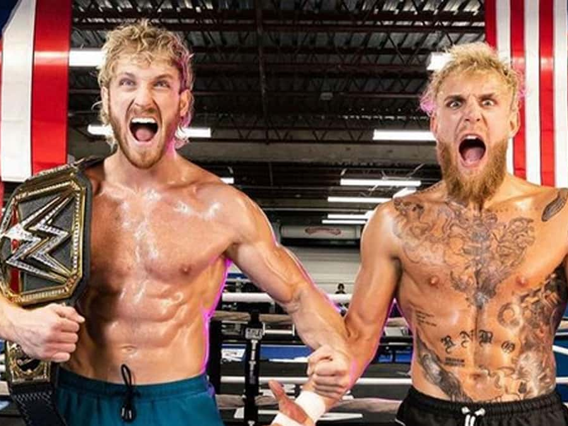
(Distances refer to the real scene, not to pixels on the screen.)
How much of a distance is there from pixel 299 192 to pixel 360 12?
1147 cm

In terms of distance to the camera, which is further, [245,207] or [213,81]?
[213,81]

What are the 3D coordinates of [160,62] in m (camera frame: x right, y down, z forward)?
(-0.32, -0.39, 1.77)

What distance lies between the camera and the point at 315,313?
176cm

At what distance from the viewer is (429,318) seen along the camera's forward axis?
1818 millimetres

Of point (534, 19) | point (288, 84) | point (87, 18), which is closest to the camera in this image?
point (534, 19)

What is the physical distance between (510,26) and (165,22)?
5.71 metres

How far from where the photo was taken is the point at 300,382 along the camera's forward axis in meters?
3.14

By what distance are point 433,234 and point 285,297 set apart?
0.45 m

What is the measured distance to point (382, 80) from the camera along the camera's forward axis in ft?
38.9

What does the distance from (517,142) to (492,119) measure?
2.15 metres

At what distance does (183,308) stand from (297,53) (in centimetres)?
859

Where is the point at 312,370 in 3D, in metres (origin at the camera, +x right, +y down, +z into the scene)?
(0.07, 0.37, 1.58)

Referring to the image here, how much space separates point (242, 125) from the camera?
13.8 meters

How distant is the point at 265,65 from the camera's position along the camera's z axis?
1040 cm

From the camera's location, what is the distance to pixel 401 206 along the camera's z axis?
196 centimetres

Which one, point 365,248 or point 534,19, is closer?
point 365,248

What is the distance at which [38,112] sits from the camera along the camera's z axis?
12.1ft

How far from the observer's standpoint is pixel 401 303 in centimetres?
191

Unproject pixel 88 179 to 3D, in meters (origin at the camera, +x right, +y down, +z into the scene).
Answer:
(-0.49, -0.08, 1.72)

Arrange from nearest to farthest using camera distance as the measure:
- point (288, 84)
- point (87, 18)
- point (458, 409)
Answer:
point (458, 409) < point (87, 18) < point (288, 84)

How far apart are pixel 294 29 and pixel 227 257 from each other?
22.5 feet

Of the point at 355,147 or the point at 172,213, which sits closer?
the point at 172,213
